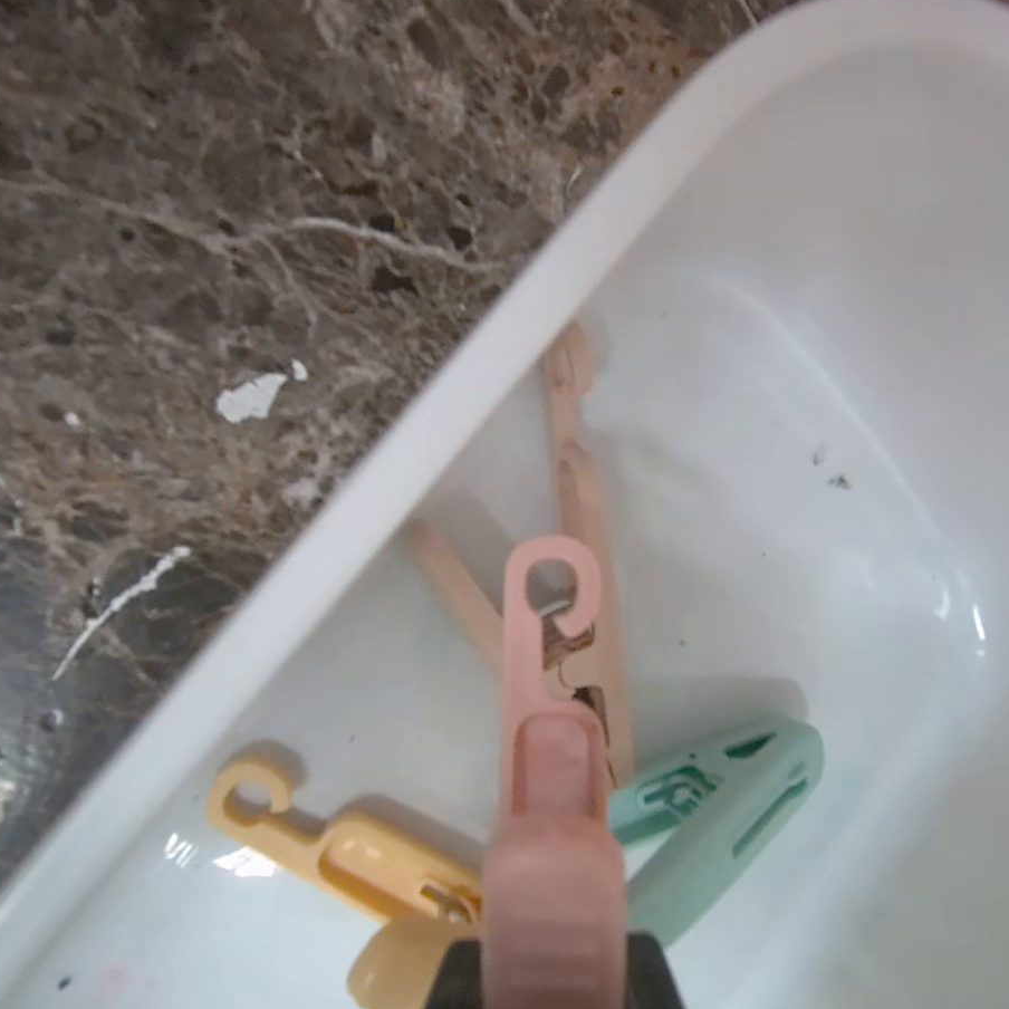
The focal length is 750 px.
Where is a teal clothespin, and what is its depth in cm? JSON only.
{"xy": [723, 790], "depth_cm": 14.4}
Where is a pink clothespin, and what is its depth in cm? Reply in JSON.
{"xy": [551, 865], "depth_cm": 7.0}
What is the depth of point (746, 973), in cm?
16.8
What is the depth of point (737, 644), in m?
0.16
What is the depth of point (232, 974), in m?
0.13
